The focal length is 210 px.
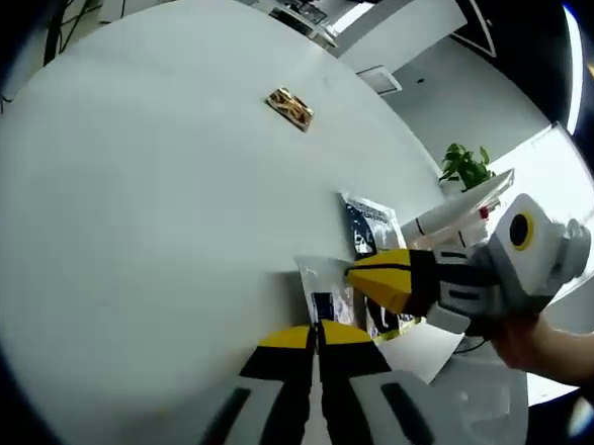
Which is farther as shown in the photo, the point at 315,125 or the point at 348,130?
the point at 348,130

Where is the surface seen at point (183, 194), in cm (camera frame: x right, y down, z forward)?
(-6.9, -1.7, 11.6)

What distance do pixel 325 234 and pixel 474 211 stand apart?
8.15 inches

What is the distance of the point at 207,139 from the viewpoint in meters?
0.144

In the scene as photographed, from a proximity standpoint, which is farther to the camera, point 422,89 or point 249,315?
point 422,89

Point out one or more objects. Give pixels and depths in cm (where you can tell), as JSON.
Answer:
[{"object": "round white table", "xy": [144, 185], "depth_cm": 10.1}, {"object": "small clear sachet", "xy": [321, 291]}]

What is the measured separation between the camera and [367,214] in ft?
0.755

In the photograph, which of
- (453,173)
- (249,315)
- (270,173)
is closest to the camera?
(249,315)

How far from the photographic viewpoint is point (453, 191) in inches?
33.50

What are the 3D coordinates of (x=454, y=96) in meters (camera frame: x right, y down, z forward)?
(2.158, -1.778, 1.956)

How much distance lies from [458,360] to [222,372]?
15.49 inches

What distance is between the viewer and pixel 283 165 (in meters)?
0.185

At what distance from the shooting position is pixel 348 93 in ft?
1.604

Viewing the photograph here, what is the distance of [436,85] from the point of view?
85.11 inches

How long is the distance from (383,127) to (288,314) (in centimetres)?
57.9

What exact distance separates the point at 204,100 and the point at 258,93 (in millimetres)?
81

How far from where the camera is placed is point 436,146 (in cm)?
222.0

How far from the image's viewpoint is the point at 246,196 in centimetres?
14.5
